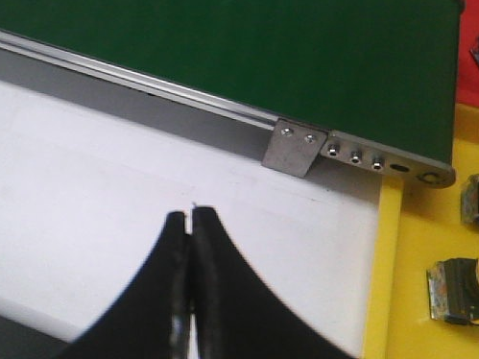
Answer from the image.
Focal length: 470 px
1. What's the approach distance from the fingertips to the yellow tray at (421, 231) (millimetres)?
195 mm
2. The gripper needs to line up with the yellow tray at (421, 231); what side-to-side move does that take (millimetres)?
right 164 mm
